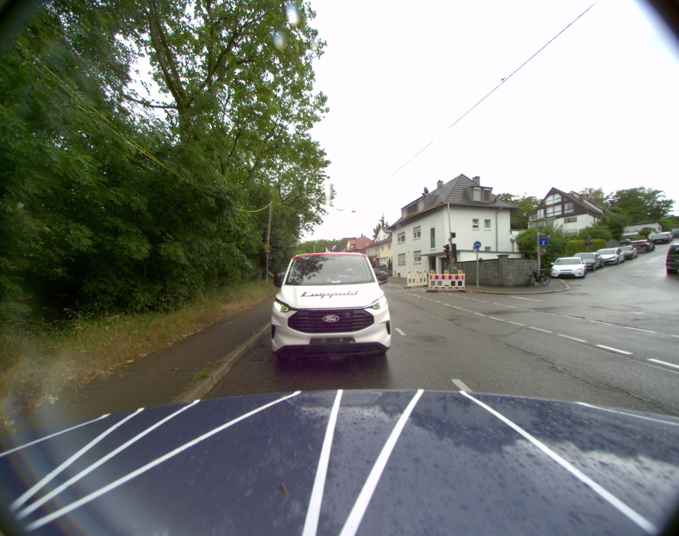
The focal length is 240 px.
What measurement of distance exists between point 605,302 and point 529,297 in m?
2.48

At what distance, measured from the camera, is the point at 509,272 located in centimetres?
1418

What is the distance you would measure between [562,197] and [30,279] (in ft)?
233

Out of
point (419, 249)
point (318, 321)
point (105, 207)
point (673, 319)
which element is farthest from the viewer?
point (419, 249)

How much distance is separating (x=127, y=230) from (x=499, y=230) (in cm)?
2940

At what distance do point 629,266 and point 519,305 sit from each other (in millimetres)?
21877

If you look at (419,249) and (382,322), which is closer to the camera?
(382,322)

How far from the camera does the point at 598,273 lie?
1854 cm

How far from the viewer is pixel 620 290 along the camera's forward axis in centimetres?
1219

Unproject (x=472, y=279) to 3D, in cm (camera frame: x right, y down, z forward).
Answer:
(938, 67, 1703)

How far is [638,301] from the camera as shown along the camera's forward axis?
9221 millimetres

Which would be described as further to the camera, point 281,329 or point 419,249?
point 419,249

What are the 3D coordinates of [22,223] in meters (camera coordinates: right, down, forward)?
(-5.02, -0.75, 3.76)

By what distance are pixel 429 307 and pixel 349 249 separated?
6952cm

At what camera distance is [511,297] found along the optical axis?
11.7m

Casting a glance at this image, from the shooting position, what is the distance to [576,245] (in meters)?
24.9

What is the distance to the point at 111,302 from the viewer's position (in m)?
5.57

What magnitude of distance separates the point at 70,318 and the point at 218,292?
15.4 feet

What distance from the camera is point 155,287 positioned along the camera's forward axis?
6.64 metres

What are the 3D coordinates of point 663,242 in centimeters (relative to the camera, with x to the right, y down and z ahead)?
(5564, -483, 4109)

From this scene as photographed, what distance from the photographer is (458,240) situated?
79.1 ft

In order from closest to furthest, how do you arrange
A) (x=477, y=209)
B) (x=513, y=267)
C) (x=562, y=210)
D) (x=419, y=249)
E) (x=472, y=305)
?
(x=472, y=305) → (x=513, y=267) → (x=477, y=209) → (x=419, y=249) → (x=562, y=210)

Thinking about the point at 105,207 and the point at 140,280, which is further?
the point at 140,280
